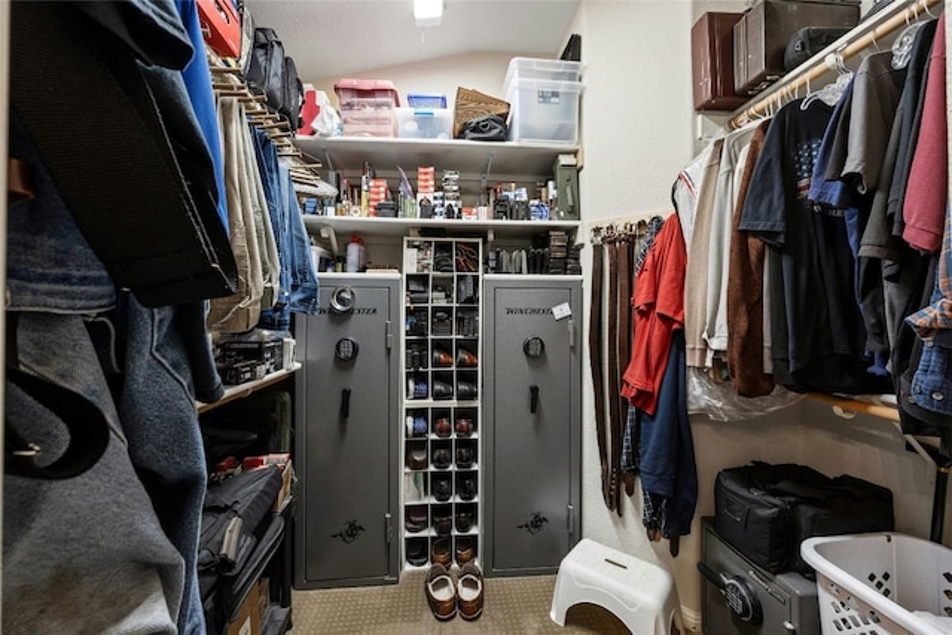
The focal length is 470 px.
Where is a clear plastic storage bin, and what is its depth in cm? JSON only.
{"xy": [543, 110], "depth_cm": 233.3}
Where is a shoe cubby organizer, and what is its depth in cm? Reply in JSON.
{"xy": [441, 399], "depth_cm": 236.1}
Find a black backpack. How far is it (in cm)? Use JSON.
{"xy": [274, 75], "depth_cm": 157.3}
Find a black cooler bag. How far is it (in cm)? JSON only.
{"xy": [793, 510], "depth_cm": 149.5}
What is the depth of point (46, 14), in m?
0.670
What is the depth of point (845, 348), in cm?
127.0
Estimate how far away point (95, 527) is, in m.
0.721
